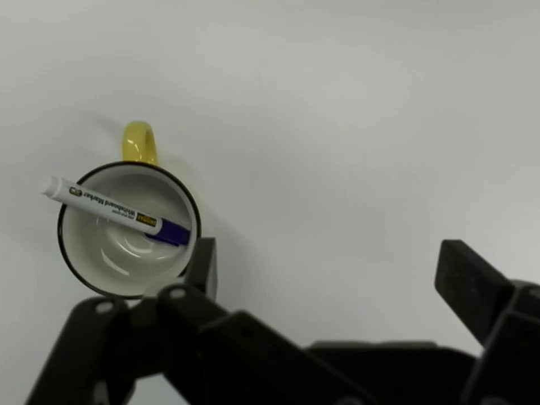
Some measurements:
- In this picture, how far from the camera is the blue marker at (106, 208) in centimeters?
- 29 centimetres.
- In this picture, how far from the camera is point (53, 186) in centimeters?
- 26 centimetres.
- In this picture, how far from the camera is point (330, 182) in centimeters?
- 37 centimetres.
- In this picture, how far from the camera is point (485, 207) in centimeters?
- 39 centimetres.
